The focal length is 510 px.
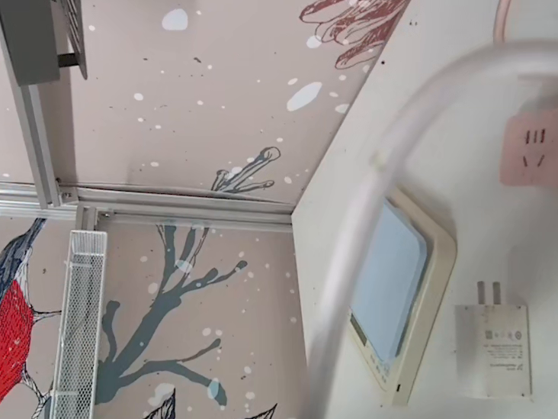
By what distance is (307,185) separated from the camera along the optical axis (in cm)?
91.3

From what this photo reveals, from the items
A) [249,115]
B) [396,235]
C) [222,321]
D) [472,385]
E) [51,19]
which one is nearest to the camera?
[472,385]

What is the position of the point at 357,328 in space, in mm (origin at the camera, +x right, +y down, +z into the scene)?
(88, 127, 581)

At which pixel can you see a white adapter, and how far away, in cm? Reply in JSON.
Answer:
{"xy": [494, 347], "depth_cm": 35.3}

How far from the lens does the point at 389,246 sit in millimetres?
496

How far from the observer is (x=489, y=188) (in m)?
0.42

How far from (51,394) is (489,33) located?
64.4 centimetres

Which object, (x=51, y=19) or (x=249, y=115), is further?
(x=249, y=115)

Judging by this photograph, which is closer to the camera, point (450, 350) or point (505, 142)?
point (505, 142)

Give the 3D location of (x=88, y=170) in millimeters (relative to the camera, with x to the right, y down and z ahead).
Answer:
(-314, -58, 834)

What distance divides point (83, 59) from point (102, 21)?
0.20m

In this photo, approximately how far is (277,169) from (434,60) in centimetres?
40.1

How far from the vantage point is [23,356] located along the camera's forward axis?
2.416 ft

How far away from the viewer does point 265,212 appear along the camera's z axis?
950 millimetres

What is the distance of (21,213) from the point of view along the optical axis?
0.83m

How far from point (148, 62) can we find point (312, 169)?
0.33 metres

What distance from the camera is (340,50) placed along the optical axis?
0.68m

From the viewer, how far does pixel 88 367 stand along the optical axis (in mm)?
684
